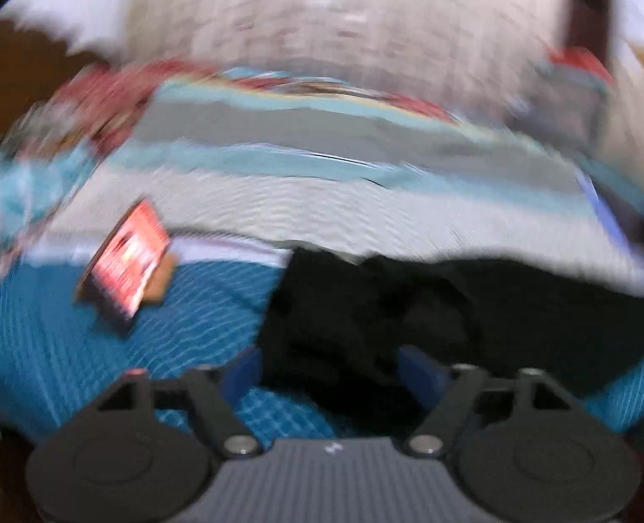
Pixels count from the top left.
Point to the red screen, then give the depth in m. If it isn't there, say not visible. (130, 258), 0.319 m
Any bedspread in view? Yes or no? yes
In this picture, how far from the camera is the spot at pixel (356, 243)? Looks like 0.467 m.
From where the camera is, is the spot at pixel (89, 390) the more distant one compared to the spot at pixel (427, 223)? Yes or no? no
